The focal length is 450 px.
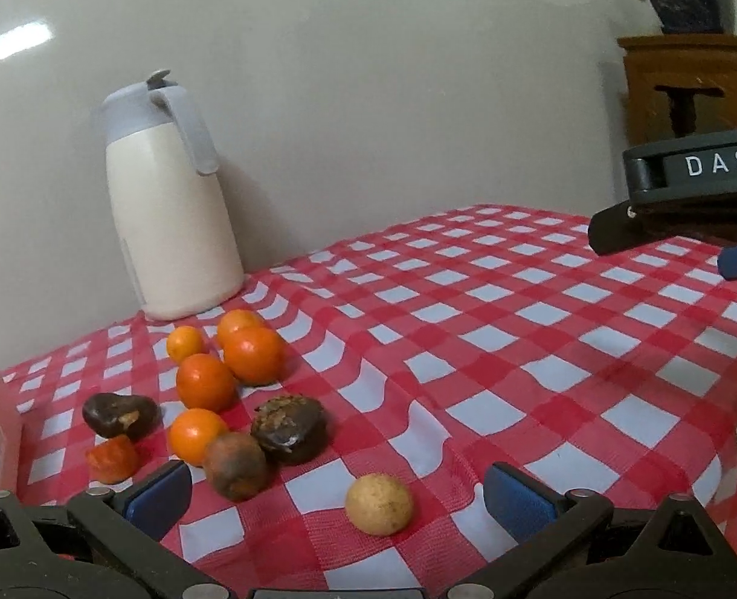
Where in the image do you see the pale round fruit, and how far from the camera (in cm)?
(377, 505), 15.4 cm

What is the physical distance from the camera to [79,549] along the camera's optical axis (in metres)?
0.072

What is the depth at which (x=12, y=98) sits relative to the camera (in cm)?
41.1

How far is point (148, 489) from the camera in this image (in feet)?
0.330

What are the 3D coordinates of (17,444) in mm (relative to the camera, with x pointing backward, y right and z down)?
(-257, -269, 103)

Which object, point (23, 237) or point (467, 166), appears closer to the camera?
point (23, 237)

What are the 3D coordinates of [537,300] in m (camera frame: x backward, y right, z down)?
(-0.347, 0.136, -0.002)

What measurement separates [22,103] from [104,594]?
24.84 inches

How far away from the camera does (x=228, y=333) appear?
0.324 m

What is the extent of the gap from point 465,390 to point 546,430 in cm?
5.8

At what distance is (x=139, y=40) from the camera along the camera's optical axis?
476mm

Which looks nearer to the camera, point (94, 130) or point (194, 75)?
point (94, 130)

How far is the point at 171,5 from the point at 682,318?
0.675 m

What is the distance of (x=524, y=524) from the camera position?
0.352ft

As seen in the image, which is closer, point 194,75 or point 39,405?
point 39,405

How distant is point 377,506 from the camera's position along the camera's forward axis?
0.154 metres

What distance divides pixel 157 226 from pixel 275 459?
0.317 m

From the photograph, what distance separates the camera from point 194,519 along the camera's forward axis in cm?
18.4
